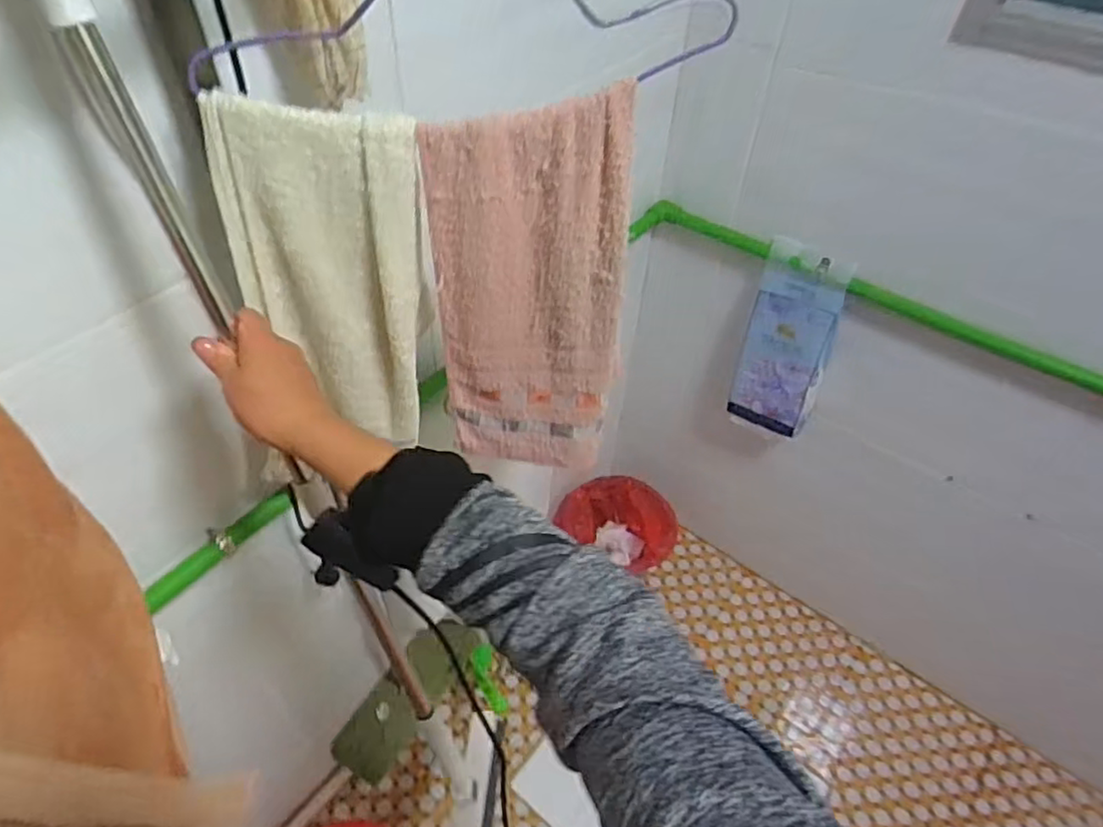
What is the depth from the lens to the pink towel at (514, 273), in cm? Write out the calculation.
Opposite edges: (553, 104), (533, 464)
Real size across the line of sight ~ 32.0 cm
Apparent size = sqrt((553 - 533)**2 + (464 - 104)**2) = 361 px
Focal length ~ 660 px
Depth = focal length * real size / apparent size = 660 * 32.0 / 361 = 58.5 cm
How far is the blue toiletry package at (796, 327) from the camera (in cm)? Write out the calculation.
Opposite edges: (813, 253), (762, 429)
Real size across the line of sight ~ 33.6 cm
Apparent size = sqrt((813 - 762)**2 + (429 - 253)**2) = 183 px
Depth = focal length * real size / apparent size = 660 * 33.6 / 183 = 121.2 cm
